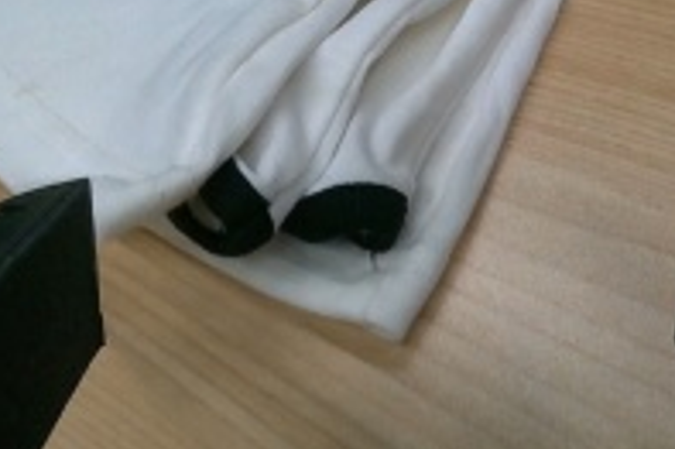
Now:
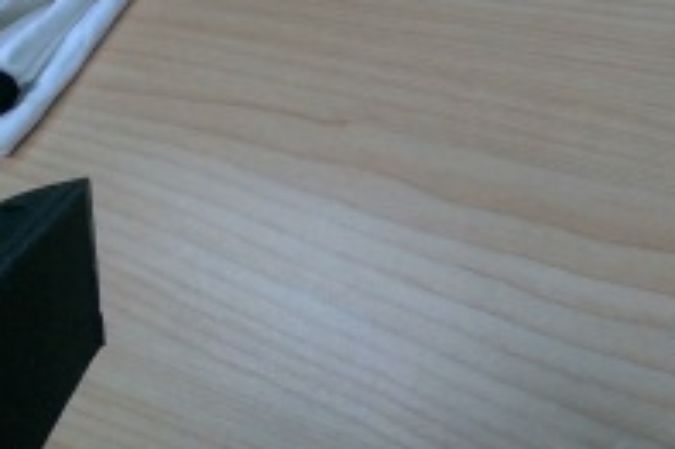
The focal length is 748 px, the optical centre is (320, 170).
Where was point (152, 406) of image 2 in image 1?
out of view
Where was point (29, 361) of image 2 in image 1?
on the gripper
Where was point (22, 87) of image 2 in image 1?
[410, 203]
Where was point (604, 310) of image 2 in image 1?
out of view
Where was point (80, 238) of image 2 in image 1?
on the gripper
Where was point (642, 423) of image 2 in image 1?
out of view
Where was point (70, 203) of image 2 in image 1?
on the gripper
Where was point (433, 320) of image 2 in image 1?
out of view
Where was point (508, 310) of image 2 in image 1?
out of view
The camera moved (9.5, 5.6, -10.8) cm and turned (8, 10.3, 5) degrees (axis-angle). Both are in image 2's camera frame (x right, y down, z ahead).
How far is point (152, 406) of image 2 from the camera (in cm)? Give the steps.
Match in image 1: out of view, so can't triangulate
Depth ≈ 17.4 cm
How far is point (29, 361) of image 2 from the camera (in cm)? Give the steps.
Match in image 1: it moves with the camera, so can't triangulate
Depth ≈ 8.0 cm
